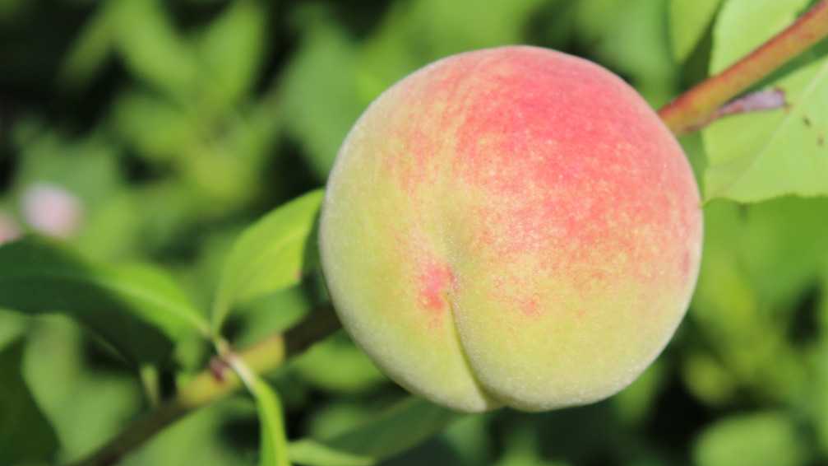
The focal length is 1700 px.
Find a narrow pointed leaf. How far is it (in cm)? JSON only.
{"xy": [375, 437], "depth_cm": 32.2}
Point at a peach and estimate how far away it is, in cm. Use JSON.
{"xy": [511, 233], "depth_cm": 26.7}
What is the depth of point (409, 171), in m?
0.271
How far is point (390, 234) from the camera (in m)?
0.272
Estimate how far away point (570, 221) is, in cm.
26.7
